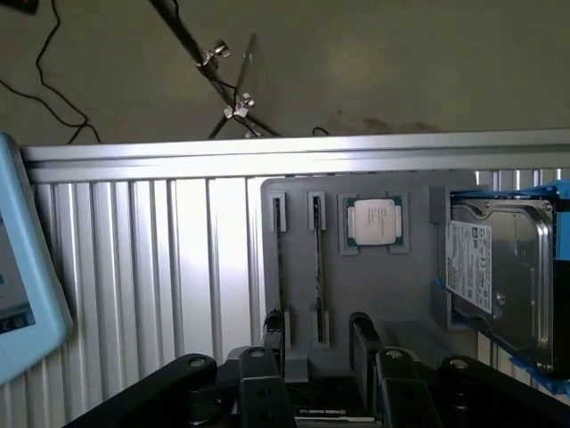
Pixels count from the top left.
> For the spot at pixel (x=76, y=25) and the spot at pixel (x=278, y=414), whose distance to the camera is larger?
the spot at pixel (x=76, y=25)
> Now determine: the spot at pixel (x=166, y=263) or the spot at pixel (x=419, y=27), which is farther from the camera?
the spot at pixel (x=419, y=27)
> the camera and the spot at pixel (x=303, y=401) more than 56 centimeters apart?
no
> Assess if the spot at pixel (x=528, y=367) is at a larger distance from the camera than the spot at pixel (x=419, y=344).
no
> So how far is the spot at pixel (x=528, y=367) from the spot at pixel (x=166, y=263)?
approx. 30.5 centimeters
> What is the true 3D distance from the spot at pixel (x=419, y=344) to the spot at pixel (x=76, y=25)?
approx. 149.8 centimeters
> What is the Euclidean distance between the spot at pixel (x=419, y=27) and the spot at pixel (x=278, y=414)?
approx. 141.2 centimeters
